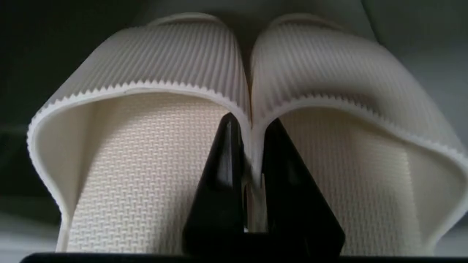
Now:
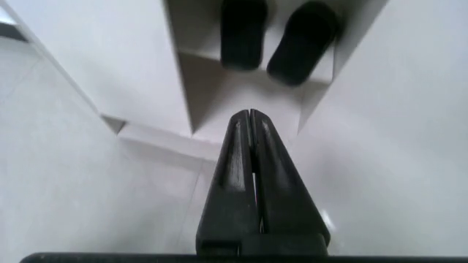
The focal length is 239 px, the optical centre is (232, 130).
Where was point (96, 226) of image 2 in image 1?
out of view
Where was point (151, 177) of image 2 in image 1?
out of view
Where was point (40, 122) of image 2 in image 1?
out of view
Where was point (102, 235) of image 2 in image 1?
out of view
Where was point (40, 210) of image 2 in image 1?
out of view
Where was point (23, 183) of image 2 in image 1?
out of view
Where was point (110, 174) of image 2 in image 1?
out of view
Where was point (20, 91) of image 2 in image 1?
out of view
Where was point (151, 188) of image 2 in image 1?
out of view
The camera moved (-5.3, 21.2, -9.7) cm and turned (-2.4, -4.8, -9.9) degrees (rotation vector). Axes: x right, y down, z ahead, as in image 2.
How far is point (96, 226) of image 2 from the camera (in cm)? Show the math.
Same point in image 1: out of view, so can't triangulate
Estimated depth ≈ 71.0 cm
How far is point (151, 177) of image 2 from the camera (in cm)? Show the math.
Same point in image 1: out of view, so can't triangulate
Estimated depth ≈ 77.4 cm
